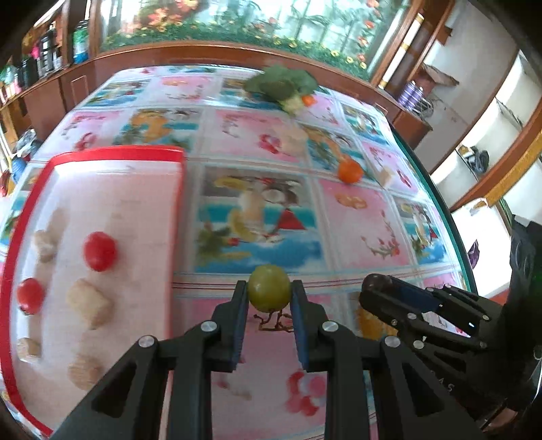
Find the distance between the leafy green vegetable and the camera.
Answer: 11.9 inches
what is distance between the orange fruit located at x=350, y=171 and the leafy green vegetable located at x=280, y=83
Answer: 8.3 inches
Does the green grape stretch wider than 2 inches? True or false?
Answer: false
Give the 3D distance separating the green grape located at x=269, y=288 and the red-rimmed tray located at x=101, y=154.
Answer: 9.0 inches
Which one is farther, camera-wise: the red-rimmed tray or the green grape?
Answer: the red-rimmed tray
